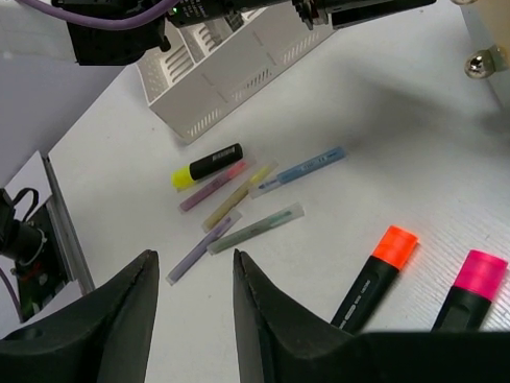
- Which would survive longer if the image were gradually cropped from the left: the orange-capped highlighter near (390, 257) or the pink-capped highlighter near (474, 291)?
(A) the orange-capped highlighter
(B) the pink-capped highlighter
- B
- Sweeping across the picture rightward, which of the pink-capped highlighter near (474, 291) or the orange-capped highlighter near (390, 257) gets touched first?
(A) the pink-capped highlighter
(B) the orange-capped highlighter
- B
